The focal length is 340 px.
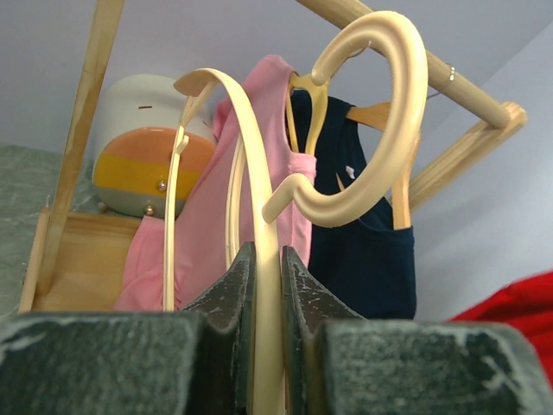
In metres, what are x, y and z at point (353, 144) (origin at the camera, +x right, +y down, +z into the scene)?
(0.117, -0.097, 0.506)

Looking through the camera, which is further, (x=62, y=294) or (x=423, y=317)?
(x=423, y=317)

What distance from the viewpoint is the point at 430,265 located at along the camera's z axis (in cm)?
90.7

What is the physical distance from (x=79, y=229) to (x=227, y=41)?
44.6cm

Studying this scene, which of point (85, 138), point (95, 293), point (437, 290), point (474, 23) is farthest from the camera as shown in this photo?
point (437, 290)

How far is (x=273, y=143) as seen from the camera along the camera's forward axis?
42.3 cm

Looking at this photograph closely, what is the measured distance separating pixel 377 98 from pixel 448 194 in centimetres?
32.0

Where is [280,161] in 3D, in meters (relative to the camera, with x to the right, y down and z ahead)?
(0.006, -0.057, 0.400)

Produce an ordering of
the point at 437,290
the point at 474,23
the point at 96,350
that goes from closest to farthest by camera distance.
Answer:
the point at 96,350
the point at 474,23
the point at 437,290

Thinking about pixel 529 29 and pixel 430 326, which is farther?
pixel 529 29

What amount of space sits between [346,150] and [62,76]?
519mm

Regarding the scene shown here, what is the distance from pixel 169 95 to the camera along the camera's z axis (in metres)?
0.620

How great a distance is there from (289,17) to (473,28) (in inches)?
16.34

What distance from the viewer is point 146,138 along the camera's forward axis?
1.813 ft

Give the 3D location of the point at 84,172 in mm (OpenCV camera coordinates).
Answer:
(-409, -80, 718)

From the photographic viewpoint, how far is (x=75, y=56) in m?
0.581

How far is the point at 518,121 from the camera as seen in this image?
468mm

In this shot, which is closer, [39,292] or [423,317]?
[39,292]

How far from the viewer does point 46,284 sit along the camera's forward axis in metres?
0.507

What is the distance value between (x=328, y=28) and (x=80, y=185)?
0.593 meters

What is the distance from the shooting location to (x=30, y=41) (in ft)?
1.788

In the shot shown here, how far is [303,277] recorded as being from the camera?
0.362 ft

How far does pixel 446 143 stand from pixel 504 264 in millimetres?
349
